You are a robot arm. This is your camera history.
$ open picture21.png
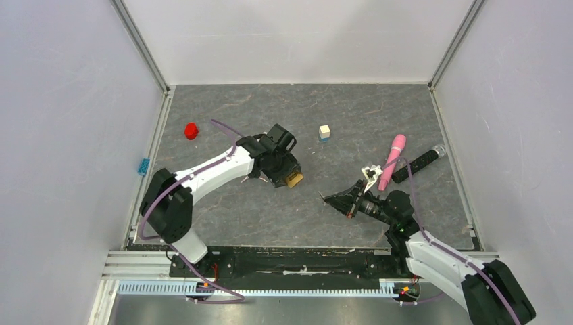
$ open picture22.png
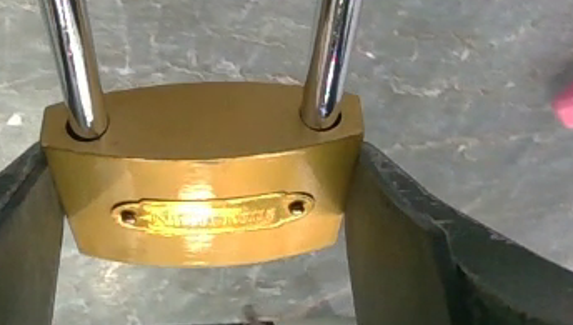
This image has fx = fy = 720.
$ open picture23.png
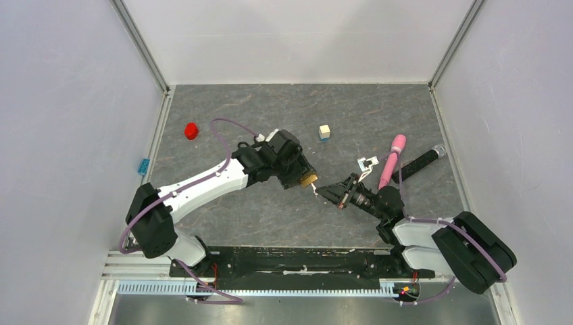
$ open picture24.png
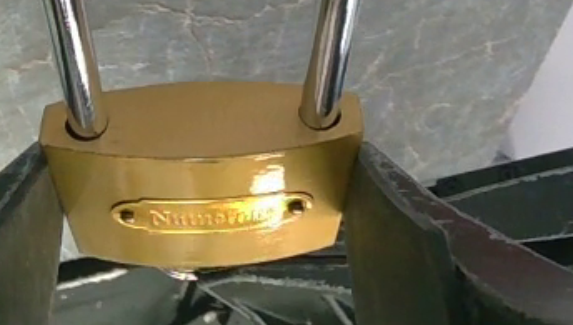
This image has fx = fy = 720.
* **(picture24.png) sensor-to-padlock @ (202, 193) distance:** 5.1 inches
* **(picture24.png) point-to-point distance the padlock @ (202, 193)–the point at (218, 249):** 0.6 inches
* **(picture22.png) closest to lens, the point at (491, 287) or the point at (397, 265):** The point at (491, 287)
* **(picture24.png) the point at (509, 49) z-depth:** 22.8 inches
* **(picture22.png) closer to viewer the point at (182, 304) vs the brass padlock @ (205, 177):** The brass padlock @ (205, 177)
